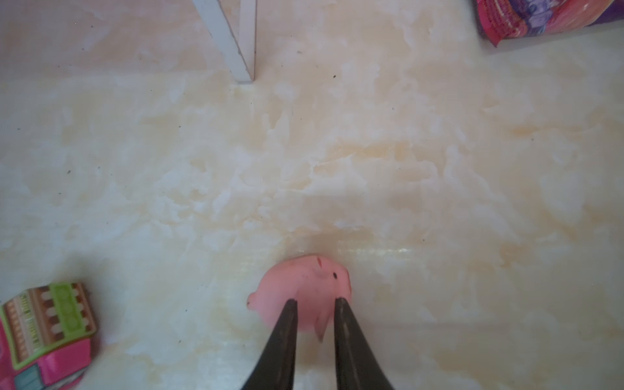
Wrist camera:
Range to point (213, 97)? Roughly is fine.
=> The camera is separated from point (213, 97) by 6 inches.
I'd like the distance from the camera to the shelf near (232, 41). Roughly is fine.
=> The camera depth at the shelf near (232, 41) is 5 inches.
What's the depth of point (216, 120) in this frame? Roughly is fine.
=> The distance between the lens and point (216, 120) is 6 inches.
Depth of point (415, 63) from the viewer? Roughly is fine.
=> The estimated depth of point (415, 63) from the camera is 6 inches.
Point (381, 341) or point (255, 123), which one's closer?
=> Between point (255, 123) and point (381, 341), the one more in the foreground is point (381, 341).
What's the distance between the shelf near (232, 41) and point (255, 123)? Roughly is fine.
=> The straight-line distance between the shelf near (232, 41) and point (255, 123) is 2 inches.
Distance of point (299, 378) from the lens? Roughly is fine.
=> Point (299, 378) sits 4 inches from the camera.
distance camera point (118, 305)
Roughly is fine.
=> The distance between the lens and point (118, 305) is 5 inches.
